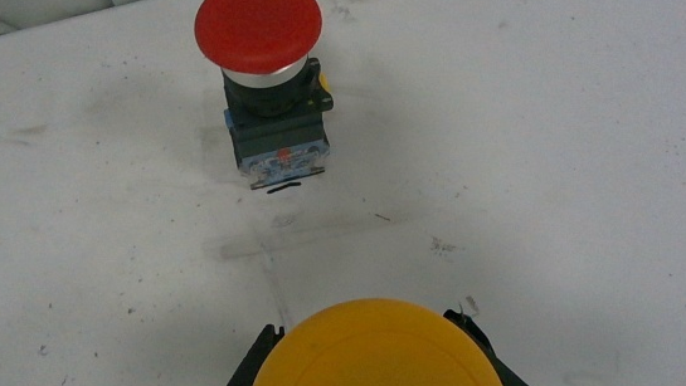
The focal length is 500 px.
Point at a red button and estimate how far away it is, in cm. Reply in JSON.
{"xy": [257, 24], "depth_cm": 14.5}
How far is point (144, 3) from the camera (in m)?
0.257
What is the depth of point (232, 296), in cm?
18.8
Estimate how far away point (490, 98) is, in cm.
22.0
